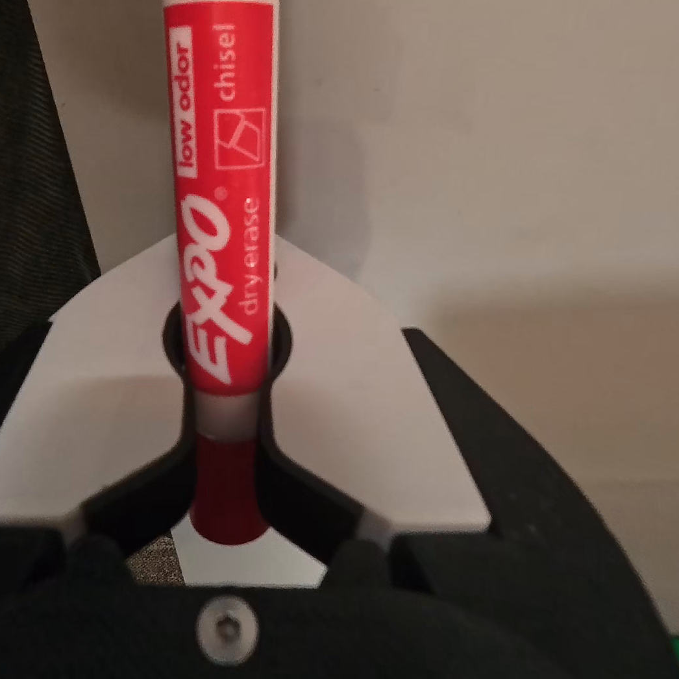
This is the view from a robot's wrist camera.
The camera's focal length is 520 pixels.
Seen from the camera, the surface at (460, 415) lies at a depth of 87 mm.
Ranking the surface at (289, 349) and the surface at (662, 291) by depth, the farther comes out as the surface at (662, 291).
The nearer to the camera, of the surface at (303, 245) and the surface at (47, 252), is the surface at (303, 245).
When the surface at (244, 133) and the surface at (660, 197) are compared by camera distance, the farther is the surface at (660, 197).
